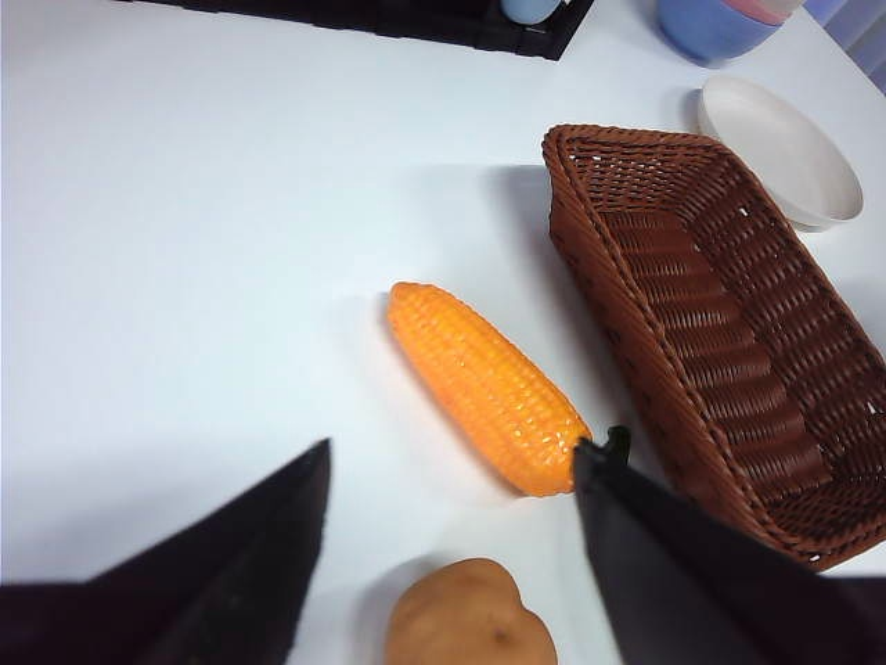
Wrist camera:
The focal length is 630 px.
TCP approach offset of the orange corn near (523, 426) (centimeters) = 14.6
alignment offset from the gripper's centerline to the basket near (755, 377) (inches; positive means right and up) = 7.9, -4.0
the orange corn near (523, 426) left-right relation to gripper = right
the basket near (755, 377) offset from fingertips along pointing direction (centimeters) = 26.7
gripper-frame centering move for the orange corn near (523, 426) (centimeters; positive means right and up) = 3.3, -7.2
